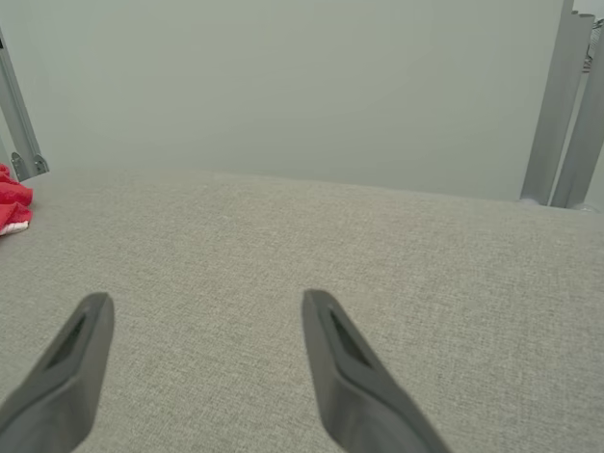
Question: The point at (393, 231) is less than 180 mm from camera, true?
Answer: nope

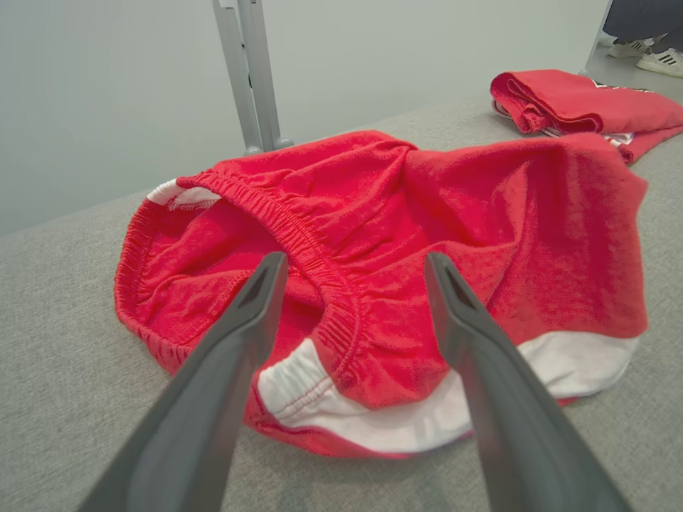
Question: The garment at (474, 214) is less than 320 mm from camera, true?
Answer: yep

